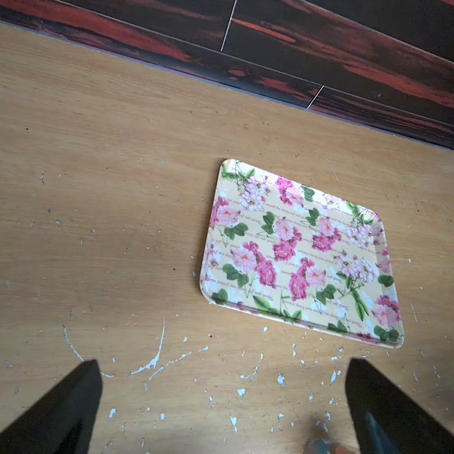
Prompt: gripper to the flowered tray at x=297, y=259: go left or go right? Reply in plain English.
Response: Right, no doubt.

Prompt: How far forward, along the gripper's axis, is the flowered tray at x=297, y=259 from the tips of the jaws? Reply in plain English.
Response: About 24.3 cm along the axis.

